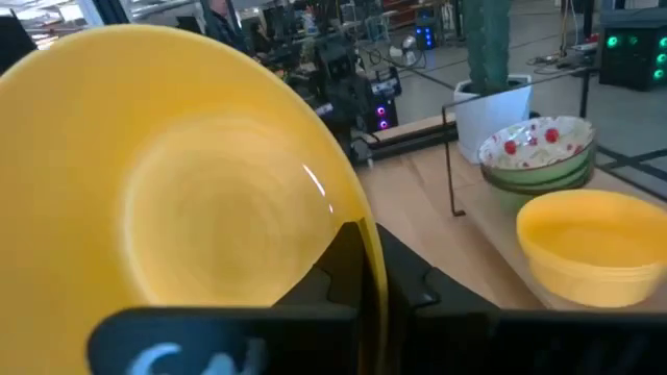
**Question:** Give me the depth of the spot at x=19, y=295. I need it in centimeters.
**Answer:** 12.5 cm

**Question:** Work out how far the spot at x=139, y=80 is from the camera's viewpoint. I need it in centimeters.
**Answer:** 12.4 cm

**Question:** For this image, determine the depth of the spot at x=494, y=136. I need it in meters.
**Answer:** 0.450 m

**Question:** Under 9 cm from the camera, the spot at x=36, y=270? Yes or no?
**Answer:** no

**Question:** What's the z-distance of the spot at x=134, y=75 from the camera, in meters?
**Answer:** 0.122 m

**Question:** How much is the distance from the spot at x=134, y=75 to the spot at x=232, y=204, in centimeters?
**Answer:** 6.2 cm

